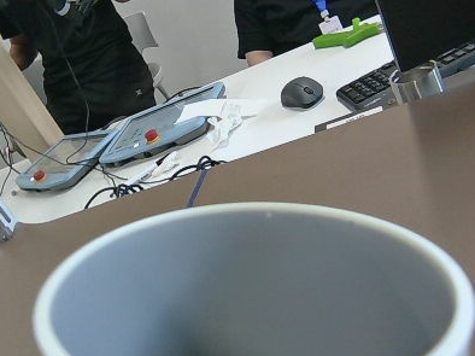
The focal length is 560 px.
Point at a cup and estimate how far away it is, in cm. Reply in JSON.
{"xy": [256, 331], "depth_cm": 15.0}
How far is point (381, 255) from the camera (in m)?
0.131
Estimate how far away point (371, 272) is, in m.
0.134
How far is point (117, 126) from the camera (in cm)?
151.2
